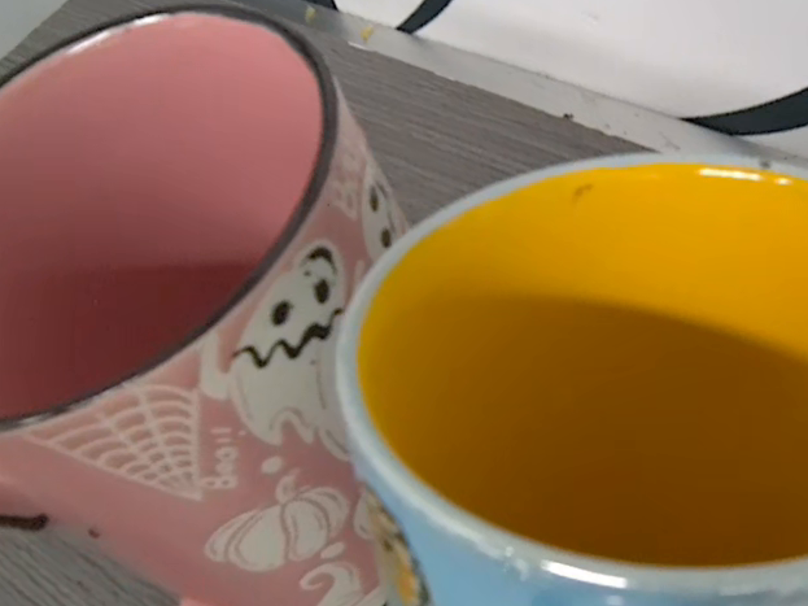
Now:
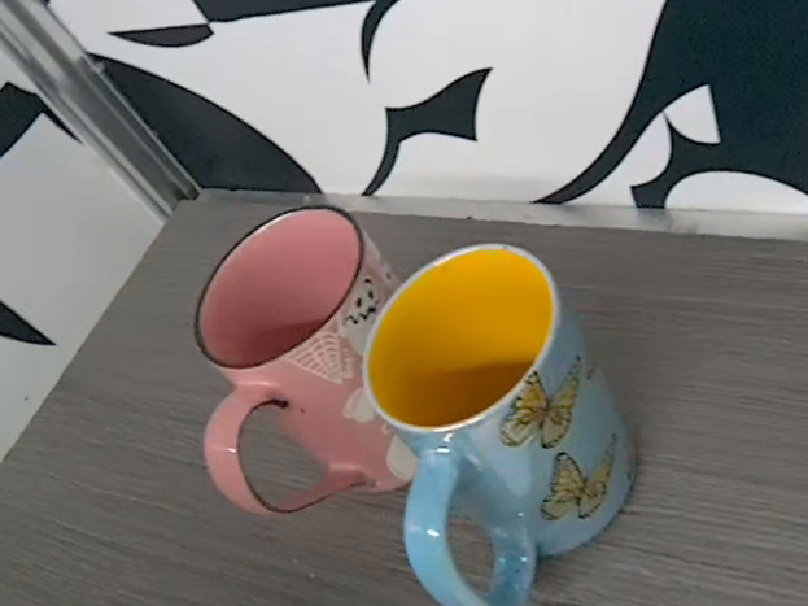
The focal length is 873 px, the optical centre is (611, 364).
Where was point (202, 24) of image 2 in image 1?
out of view
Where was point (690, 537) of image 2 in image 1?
out of view
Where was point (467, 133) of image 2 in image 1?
out of view
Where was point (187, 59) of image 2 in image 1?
out of view
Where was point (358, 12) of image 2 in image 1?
out of view
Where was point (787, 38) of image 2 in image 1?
out of view
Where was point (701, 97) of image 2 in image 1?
out of view
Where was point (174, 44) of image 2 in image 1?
out of view
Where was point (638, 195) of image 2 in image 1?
out of view
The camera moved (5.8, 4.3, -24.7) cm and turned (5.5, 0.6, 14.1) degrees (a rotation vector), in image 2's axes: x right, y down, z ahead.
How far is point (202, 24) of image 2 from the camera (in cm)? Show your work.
Match in image 1: out of view, so can't triangulate
Depth ≈ 56.4 cm
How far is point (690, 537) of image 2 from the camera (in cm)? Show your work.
Match in image 1: out of view, so can't triangulate
Depth ≈ 39.5 cm
